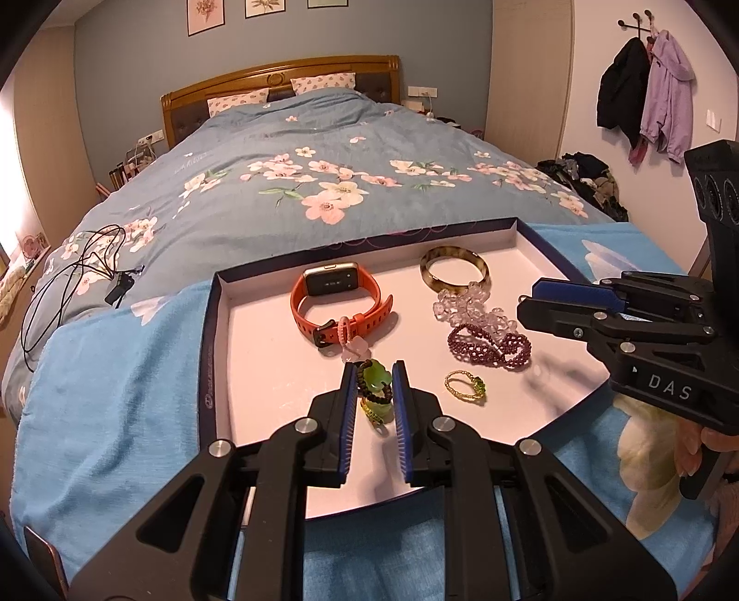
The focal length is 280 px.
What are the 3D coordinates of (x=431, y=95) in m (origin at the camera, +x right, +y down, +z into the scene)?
(0.472, -1.641, 1.848)

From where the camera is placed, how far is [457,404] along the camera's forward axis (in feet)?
0.517

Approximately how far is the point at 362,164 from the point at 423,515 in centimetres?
76.9

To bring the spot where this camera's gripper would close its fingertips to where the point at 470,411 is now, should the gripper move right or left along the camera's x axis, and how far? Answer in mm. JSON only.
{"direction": "right", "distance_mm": 59}

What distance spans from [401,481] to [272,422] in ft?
0.265

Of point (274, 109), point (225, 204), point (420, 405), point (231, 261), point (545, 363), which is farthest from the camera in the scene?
point (274, 109)

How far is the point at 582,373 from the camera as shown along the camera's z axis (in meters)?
0.165

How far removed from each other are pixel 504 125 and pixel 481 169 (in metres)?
1.729

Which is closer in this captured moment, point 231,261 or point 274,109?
point 231,261

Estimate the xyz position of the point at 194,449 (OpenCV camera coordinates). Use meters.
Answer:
(-0.108, 0.091, 0.129)

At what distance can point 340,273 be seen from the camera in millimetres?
213

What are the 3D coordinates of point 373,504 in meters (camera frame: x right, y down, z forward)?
(0.000, 0.086, 0.096)

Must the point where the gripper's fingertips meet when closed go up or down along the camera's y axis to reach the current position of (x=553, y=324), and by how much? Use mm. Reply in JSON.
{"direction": "up", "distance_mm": 21}

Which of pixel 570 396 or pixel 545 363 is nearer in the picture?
pixel 570 396

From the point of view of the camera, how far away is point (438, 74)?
1.716 metres

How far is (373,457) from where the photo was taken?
0.446ft

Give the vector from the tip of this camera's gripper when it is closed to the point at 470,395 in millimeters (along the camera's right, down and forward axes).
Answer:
(59, 24, 27)

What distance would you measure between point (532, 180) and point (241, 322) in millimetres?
836

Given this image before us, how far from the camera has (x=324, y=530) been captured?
106 mm

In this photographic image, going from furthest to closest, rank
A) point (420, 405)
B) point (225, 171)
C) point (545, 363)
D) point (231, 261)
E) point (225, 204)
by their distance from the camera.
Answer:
point (225, 171) → point (225, 204) → point (231, 261) → point (545, 363) → point (420, 405)

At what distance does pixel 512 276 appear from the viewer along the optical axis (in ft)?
0.796

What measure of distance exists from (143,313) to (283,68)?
6.724 feet

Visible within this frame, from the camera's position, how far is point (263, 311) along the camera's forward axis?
0.697ft

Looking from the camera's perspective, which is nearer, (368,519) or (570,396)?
(368,519)

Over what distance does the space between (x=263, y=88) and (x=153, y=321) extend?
1.984 metres

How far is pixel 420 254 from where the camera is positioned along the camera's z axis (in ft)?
0.828

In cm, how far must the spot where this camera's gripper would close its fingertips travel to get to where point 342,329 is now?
5.2
